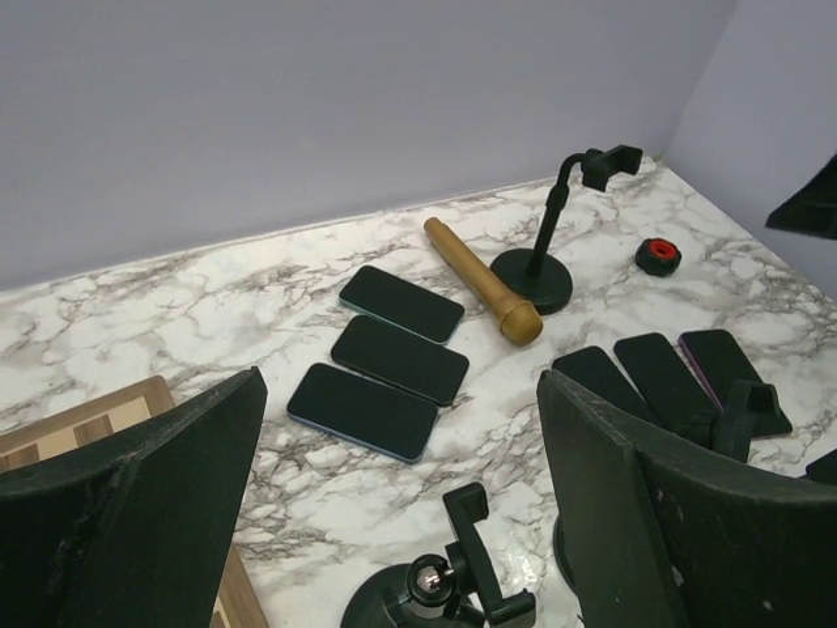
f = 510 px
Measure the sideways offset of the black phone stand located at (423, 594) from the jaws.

0.007 meters right.

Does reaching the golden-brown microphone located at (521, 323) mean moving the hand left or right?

Right.

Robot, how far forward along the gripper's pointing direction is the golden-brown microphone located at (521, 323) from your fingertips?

About 0.289 meters.

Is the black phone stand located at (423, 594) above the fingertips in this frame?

No.

